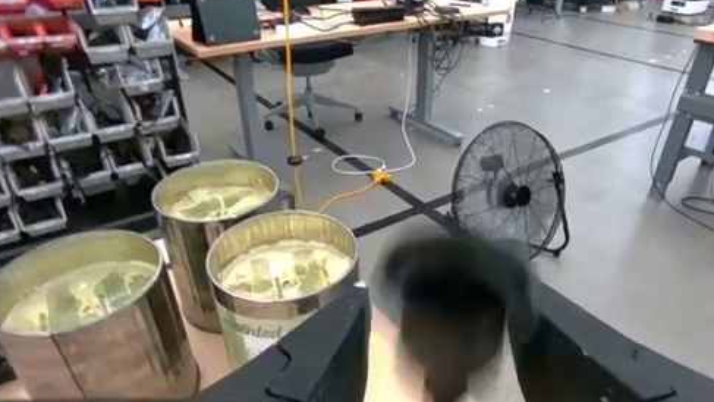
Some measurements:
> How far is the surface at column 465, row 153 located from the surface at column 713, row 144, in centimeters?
Roughly 149.4cm in a straight line.
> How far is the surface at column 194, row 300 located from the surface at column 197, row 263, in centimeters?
Roughly 3.0cm in a straight line.
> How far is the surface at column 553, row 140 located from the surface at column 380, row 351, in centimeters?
Roughly 298.5cm in a straight line.
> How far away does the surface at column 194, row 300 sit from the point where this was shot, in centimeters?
Approximately 29.8cm.
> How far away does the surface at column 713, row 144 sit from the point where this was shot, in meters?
About 2.247m.
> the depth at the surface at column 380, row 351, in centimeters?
29.4cm or so.
